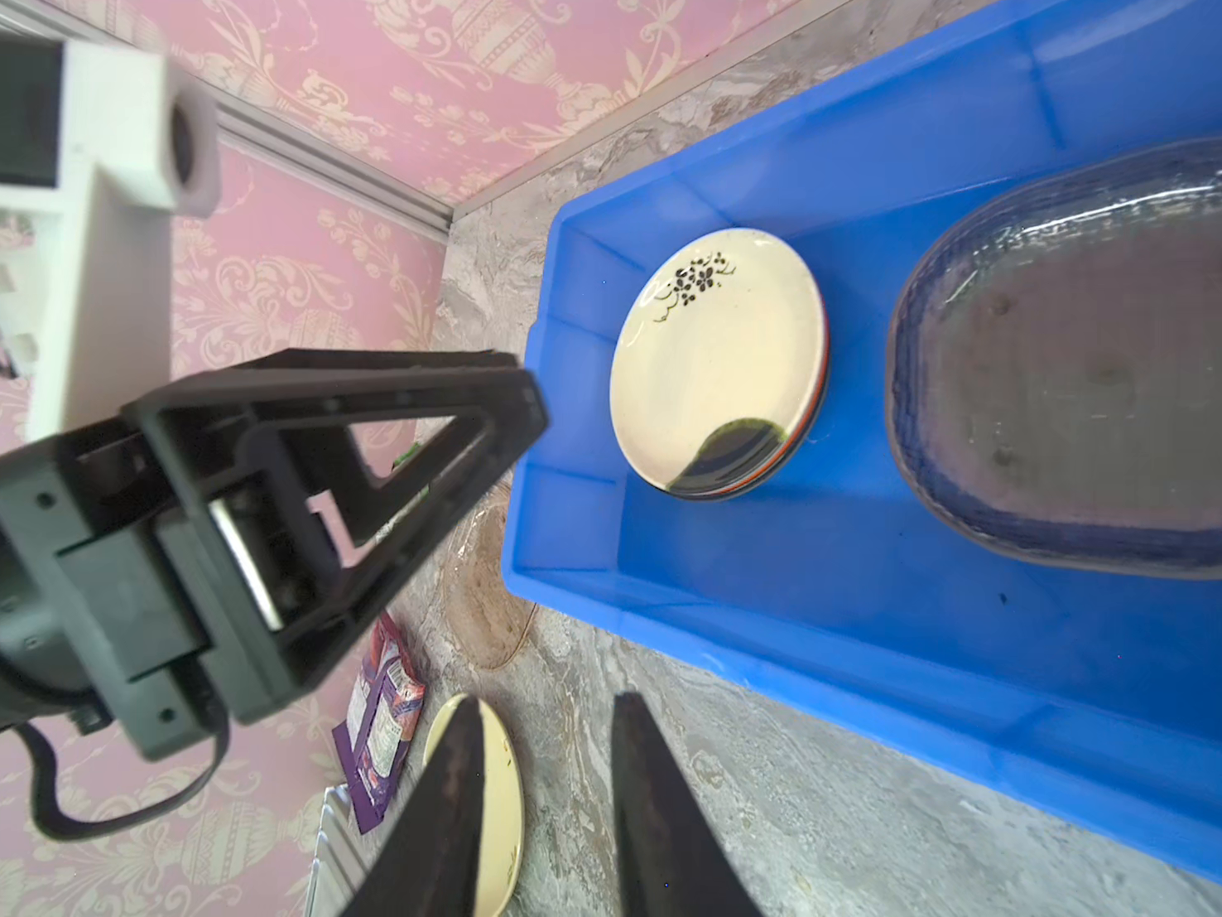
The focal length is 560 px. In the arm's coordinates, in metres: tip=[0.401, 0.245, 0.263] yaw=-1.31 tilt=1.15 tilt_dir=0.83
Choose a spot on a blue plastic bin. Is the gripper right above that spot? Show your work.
Blue plastic bin: at (1133, 701)
Where the gripper would land: (913, 690)
Gap right in the picture ≈ 0.047 m
Gap up in the picture ≈ -0.004 m
Picture right, in the arm's axes = (cos(yaw), sin(yaw)) = (cos(-1.31), sin(-1.31)) = (0.258, -0.966)
Picture up, in the arm's axes = (-sin(yaw), cos(yaw)) = (0.966, 0.258)
Move = gap right * picture right + gap up * picture up = 0.047 * (0.258, -0.966) + (-0.004) * (0.966, 0.258) = (0.008, -0.046) m
Target = tip + move = (0.401, 0.245) + (0.008, -0.046) = (0.409, 0.199) m
Length of the move = sqrt(0.008^2 + (-0.046)^2) = 0.047 m
Lined up (within 0.02 m)? 0.047 >= 0.02, so no
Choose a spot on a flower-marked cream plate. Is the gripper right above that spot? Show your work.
Flower-marked cream plate: at (719, 359)
Where the gripper would land: (913, 690)
Gap right in the picture ≈ -0.079 m
Gap up in the picture ≈ 0.167 m
Picture right, in the arm's axes = (cos(yaw), sin(yaw)) = (cos(-1.31), sin(-1.31)) = (0.258, -0.966)
Picture up, in the arm's axes = (-sin(yaw), cos(yaw)) = (0.966, 0.258)
Move = gap right * picture right + gap up * picture up = -0.079 * (0.258, -0.966) + 0.167 * (0.966, 0.258) = (0.141, 0.119) m
Target = tip + move = (0.401, 0.245) + (0.141, 0.119) = (0.542, 0.364) m
Length of the move = sqrt(0.141^2 + 0.119^2) = 0.185 m
Lined up (within 0.02 m)? 0.185 >= 0.02, so no
